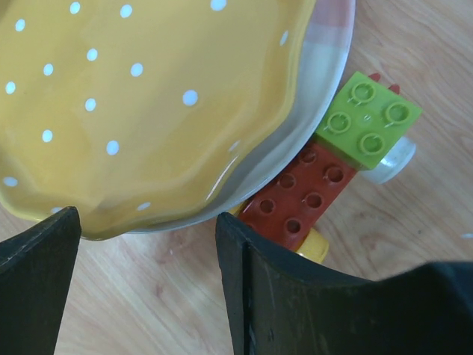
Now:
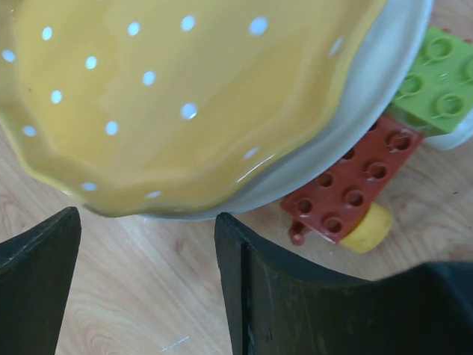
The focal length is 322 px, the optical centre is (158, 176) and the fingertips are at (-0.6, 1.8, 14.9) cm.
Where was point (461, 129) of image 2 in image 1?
[388, 165]
